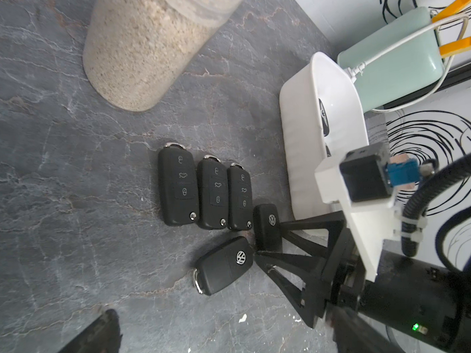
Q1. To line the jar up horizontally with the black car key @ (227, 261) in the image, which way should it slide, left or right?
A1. Right

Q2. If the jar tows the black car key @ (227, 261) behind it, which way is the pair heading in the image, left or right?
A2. Left

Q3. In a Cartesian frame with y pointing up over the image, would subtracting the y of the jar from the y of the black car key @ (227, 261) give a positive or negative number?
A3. Negative

